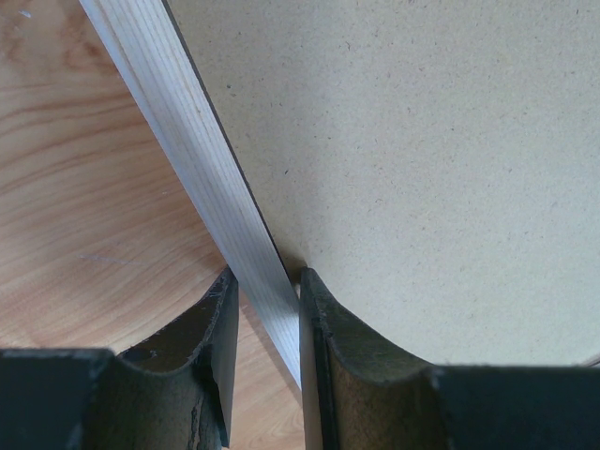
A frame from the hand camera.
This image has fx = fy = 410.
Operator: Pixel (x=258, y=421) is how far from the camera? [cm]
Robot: 20.8 centimeters
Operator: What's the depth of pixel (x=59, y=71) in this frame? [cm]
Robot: 9.8 centimeters
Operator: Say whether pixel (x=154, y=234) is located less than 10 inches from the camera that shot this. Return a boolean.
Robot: True
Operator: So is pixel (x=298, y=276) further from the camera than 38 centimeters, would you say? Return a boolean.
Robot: False
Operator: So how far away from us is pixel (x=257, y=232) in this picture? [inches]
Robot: 5.2 inches
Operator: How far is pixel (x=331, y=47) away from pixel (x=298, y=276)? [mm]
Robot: 80 millimeters
